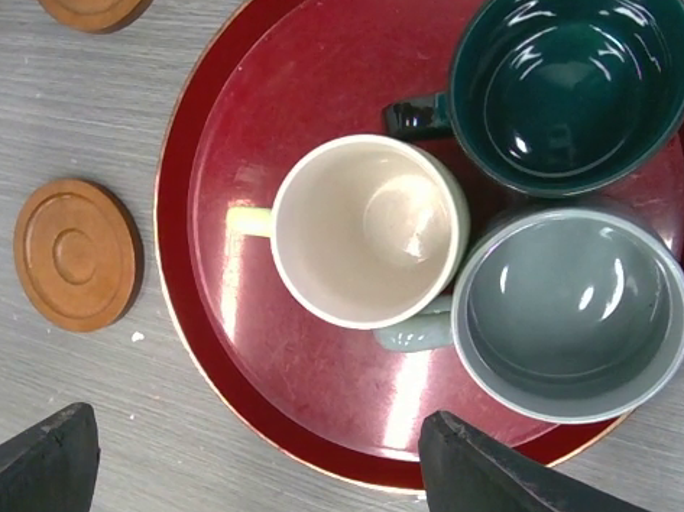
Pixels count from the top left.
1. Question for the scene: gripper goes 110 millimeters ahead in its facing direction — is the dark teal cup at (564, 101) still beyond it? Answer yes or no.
yes
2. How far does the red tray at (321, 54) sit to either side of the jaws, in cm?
3 centimeters right
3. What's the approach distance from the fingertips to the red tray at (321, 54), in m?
around 0.27 meters
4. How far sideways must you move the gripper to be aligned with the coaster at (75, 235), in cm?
13 centimeters left
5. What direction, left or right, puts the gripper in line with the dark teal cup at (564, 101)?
right
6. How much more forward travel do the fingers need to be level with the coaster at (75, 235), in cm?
around 26 centimeters
